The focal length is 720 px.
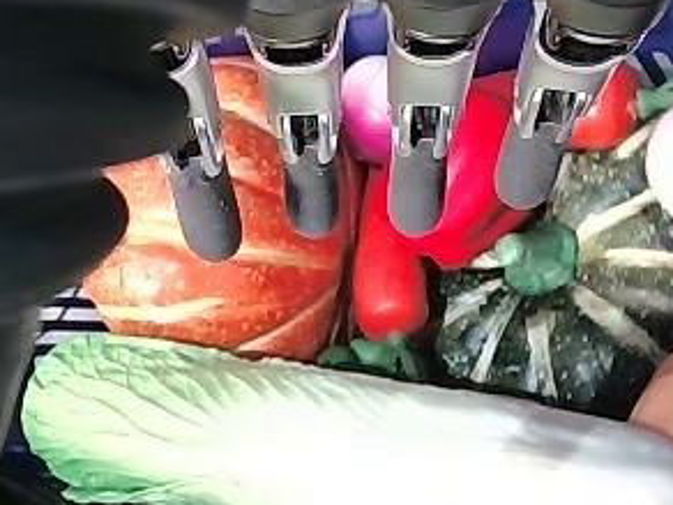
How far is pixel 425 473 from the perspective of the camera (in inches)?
11.54

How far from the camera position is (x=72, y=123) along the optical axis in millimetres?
55

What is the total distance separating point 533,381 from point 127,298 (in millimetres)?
226

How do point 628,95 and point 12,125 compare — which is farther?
point 628,95

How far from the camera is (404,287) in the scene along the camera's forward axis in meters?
0.392

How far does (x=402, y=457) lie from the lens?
297 millimetres

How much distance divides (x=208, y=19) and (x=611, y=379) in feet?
1.209

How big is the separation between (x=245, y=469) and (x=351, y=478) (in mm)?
48

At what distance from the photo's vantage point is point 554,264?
0.416m

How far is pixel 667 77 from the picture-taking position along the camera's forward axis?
0.387 metres

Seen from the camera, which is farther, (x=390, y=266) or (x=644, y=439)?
(x=390, y=266)

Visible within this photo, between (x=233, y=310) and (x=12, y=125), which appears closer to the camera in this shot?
(x=12, y=125)

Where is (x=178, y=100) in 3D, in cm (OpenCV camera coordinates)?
(-1.4, -1.3, 6.8)

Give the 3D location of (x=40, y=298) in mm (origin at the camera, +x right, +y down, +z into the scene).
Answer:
(-24, 4, 61)

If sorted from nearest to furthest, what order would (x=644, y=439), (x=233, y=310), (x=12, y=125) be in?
(x=12, y=125)
(x=644, y=439)
(x=233, y=310)

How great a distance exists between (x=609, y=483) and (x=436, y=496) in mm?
69

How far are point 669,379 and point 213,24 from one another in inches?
12.23

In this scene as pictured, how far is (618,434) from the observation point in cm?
29.1

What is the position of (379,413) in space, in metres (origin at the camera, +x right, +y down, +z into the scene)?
(0.018, 0.069, 0.309)

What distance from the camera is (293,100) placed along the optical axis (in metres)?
0.155

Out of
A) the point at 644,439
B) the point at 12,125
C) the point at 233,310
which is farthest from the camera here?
the point at 233,310

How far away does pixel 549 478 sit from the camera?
0.916ft

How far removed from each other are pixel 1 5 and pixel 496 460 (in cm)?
27.3
